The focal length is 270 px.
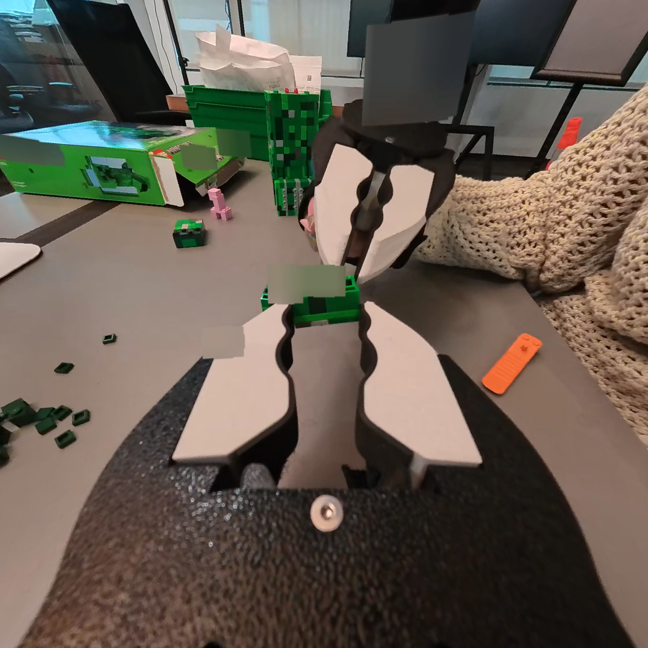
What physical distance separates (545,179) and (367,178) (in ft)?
0.783

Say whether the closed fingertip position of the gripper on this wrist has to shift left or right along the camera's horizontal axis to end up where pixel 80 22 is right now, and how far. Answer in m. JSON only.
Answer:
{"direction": "left", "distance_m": 0.847}

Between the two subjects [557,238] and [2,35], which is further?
[2,35]

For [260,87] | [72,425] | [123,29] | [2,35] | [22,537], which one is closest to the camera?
[22,537]

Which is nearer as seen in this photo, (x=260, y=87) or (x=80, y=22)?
(x=260, y=87)

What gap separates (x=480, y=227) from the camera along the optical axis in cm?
28.2

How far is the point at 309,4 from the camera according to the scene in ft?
9.663

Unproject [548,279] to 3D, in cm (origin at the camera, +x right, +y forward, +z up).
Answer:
(23.0, 27.9, 4.6)

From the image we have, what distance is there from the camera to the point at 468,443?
6.6 cm

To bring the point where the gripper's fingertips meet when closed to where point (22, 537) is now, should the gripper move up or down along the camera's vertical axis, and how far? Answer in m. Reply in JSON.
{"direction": "down", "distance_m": 0.111}

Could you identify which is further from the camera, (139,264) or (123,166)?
(123,166)

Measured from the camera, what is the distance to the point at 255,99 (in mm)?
566

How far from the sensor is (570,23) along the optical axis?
748 millimetres

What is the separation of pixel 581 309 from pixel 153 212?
54.3 cm

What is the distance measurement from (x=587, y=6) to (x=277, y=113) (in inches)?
39.98

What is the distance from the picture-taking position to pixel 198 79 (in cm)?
334.0

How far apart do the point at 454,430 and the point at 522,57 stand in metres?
3.190

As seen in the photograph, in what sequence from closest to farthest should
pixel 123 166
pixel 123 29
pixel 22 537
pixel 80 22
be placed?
pixel 22 537, pixel 123 166, pixel 80 22, pixel 123 29

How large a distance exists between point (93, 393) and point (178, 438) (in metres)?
0.174

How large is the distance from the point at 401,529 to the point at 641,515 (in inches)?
7.66

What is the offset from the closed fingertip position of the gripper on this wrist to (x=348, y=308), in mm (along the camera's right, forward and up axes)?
(11, -17, -2)

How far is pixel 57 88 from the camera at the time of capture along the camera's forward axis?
266.6 cm

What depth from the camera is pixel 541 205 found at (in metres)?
0.270

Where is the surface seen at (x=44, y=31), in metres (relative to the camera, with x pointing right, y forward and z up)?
(-2.769, 2.692, 2.892)

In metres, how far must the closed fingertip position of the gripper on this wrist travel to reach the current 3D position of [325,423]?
0.081

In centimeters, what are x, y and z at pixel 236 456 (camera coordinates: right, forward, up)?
(-2.0, 6.3, -3.1)

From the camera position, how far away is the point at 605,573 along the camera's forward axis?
0.127m
